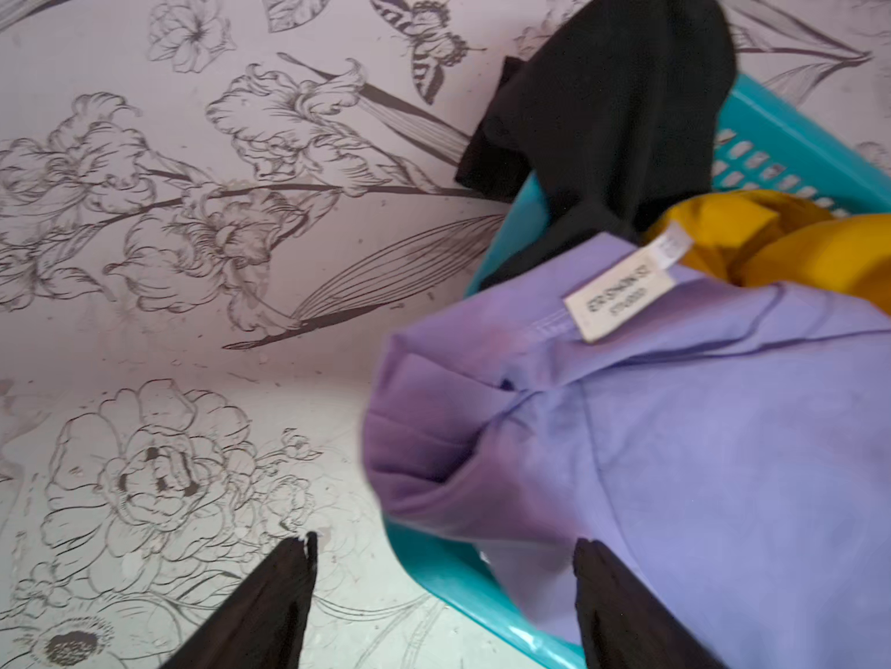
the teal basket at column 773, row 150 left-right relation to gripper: right
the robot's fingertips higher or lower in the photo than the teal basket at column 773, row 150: lower
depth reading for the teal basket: 187 millimetres
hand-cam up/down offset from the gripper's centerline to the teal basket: up 80 millimetres
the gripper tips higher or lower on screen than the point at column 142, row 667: higher
